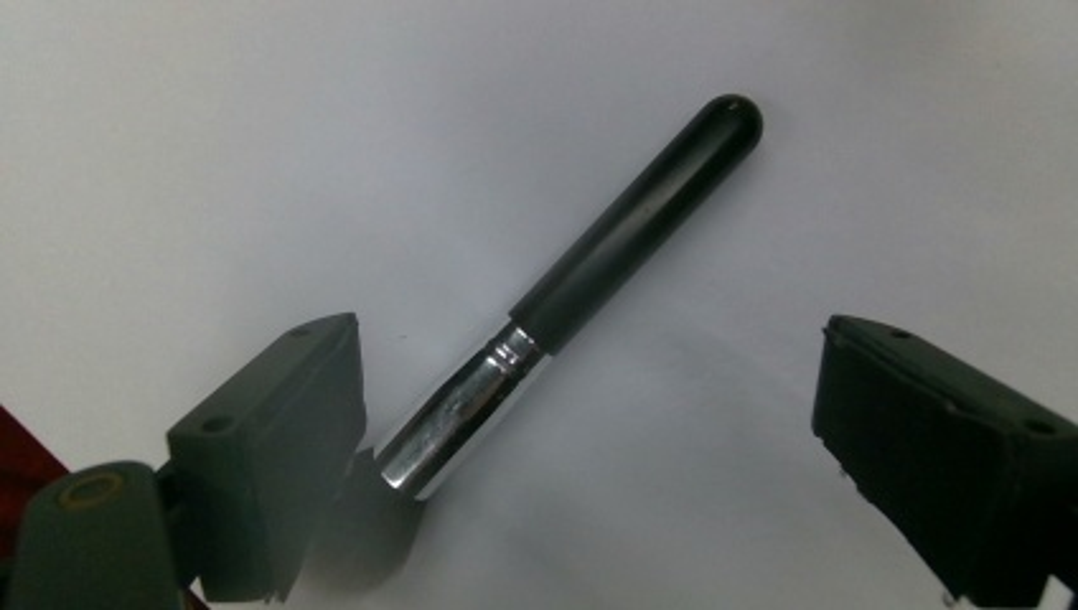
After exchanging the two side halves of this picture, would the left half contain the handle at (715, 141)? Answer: yes
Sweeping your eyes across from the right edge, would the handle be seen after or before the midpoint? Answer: before
